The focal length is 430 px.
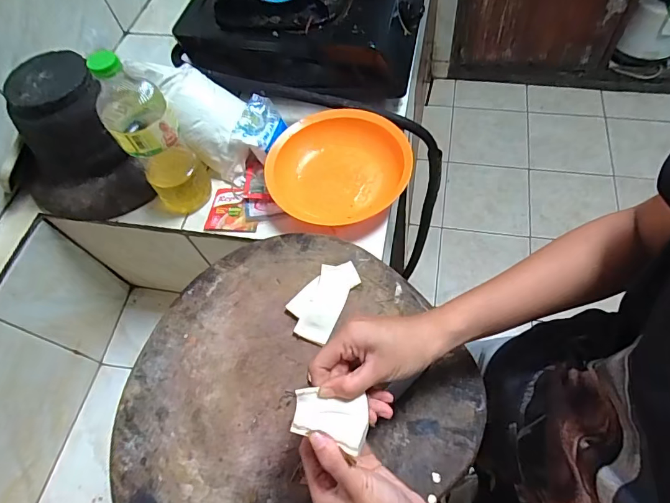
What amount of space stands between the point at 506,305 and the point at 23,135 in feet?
2.06

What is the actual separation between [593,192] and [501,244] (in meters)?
0.39

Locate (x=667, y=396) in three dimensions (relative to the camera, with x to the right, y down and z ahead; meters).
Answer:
(0.168, 0.074, 0.209)

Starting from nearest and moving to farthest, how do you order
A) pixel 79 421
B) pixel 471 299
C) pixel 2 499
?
pixel 471 299, pixel 2 499, pixel 79 421

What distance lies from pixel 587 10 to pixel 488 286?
156.7cm

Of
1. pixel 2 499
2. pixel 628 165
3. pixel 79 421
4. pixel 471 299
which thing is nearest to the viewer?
pixel 471 299

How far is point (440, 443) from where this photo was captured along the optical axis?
1.350ft

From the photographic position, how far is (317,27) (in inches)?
24.78

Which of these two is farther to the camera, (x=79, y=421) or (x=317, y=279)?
(x=79, y=421)

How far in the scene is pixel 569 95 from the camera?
164.7 cm

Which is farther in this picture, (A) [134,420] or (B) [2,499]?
(B) [2,499]

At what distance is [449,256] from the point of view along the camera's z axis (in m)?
1.37

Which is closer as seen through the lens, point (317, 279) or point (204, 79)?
point (317, 279)

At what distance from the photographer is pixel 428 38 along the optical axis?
1.29 m

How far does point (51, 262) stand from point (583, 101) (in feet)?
5.92

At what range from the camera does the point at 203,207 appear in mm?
636

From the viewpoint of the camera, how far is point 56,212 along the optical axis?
660 mm

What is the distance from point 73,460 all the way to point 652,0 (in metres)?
2.08

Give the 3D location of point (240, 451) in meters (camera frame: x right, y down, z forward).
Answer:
(-0.093, 0.198, 0.432)

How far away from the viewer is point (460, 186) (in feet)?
4.97

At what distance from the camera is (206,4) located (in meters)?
0.65

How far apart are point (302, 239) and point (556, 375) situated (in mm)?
314

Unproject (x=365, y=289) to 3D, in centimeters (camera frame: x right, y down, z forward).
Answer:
(3.6, 4.4, 49.5)
